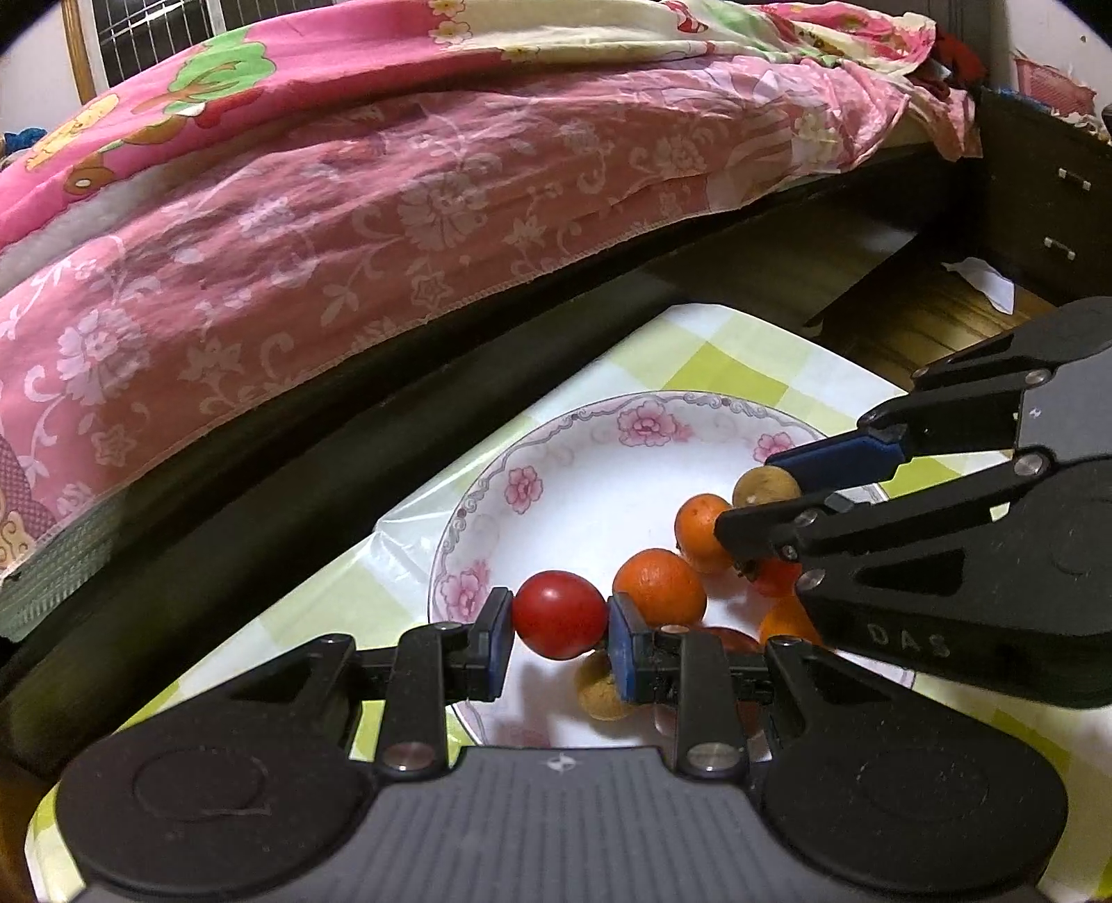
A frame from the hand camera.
i need the depth for the pink flowered cover located at column 416, row 208
(in inches)
7.8 inches
i need the depth for the red cherry tomato located at column 559, row 614
(in inches)
5.5 inches
Determine the distance from the red cherry tomato located at column 559, row 614 to the pink flowered cover located at column 416, row 208. (in inches)
7.0 inches
Planning a pinch grasp on the red cherry tomato located at column 559, row 614: how wide is it? (in inches)
1.1 inches
